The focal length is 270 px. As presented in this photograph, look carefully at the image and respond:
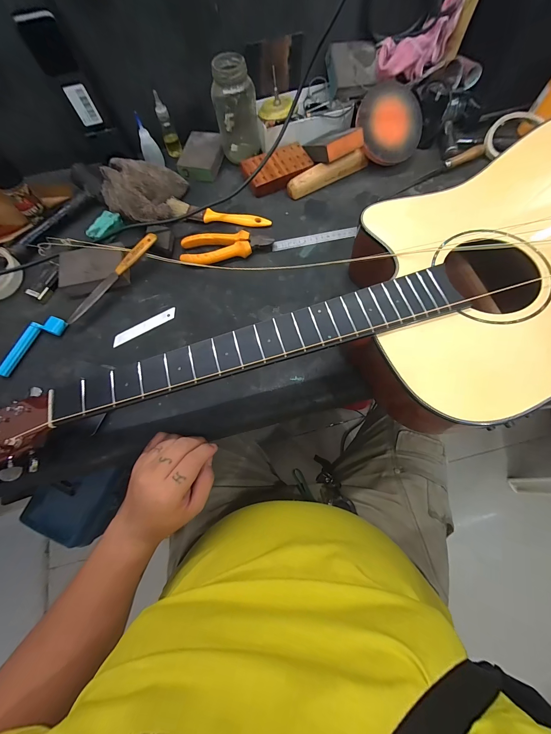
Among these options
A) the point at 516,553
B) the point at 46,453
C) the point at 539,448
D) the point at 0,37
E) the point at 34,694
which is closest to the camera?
the point at 34,694

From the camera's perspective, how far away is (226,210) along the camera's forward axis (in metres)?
0.501

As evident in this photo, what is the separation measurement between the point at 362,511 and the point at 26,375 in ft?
1.905

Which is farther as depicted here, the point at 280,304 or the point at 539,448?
the point at 539,448

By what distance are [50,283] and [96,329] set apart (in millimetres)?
109

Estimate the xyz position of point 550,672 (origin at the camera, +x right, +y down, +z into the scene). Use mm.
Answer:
(824, 916, 825)

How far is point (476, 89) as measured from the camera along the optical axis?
496 mm

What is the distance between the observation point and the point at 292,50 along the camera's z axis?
1.530ft

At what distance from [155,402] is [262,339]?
0.190 meters

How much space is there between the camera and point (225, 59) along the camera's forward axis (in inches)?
16.76

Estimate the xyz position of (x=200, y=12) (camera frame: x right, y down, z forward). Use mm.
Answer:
(-113, -534, 414)

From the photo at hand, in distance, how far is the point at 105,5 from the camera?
36.9cm

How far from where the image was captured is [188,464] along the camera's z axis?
0.312m

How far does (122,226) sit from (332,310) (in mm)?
412

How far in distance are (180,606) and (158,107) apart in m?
0.719

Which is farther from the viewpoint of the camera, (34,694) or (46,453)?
(46,453)

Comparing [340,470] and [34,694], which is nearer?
[34,694]

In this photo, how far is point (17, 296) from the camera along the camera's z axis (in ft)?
1.486

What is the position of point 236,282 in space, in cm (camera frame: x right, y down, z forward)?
(-6.3, -13.7, 44.4)

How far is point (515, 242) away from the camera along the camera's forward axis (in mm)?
307

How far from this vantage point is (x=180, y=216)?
47.7cm

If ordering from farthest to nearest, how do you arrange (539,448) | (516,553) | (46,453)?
(539,448)
(516,553)
(46,453)

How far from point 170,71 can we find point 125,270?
0.341 metres
